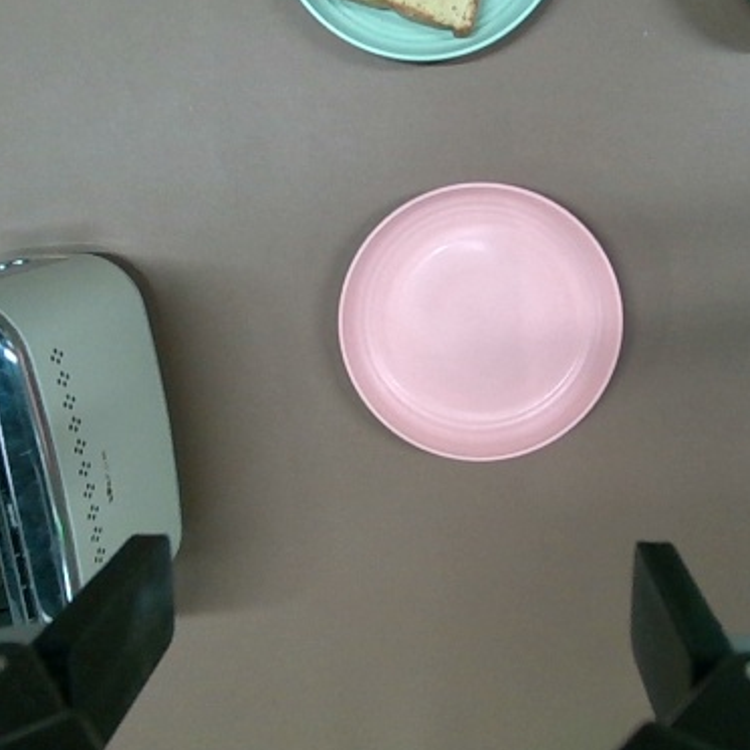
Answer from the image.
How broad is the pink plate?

7.8 inches

